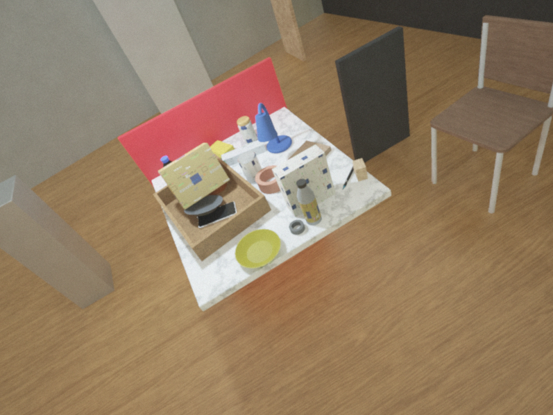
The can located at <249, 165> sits 1.4 m from the camera.
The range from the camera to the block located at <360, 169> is 1.3 m.
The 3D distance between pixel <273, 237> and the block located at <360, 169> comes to 0.4 m.
